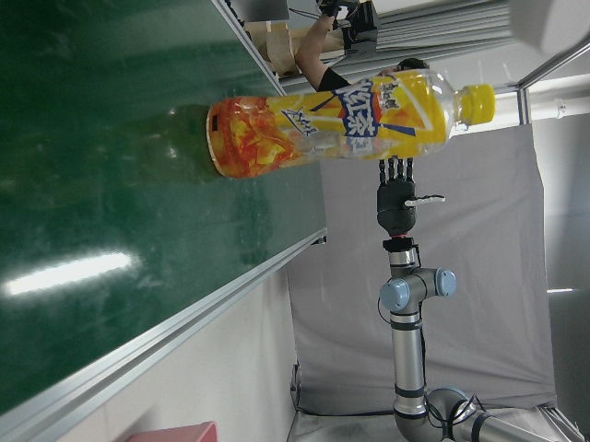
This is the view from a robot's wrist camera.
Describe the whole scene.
A drink with a yellow cap and a colourful label stands on a shiny green surface, and the picture is turned on its side. Behind it is a robot arm with a black hand, in front of grey curtains. Part of a person's arm can be seen near the top, along with some equipment.
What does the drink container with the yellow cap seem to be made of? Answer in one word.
Plastic
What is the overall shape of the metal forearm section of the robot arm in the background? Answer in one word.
Cylindrical
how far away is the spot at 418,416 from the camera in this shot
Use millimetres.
1087
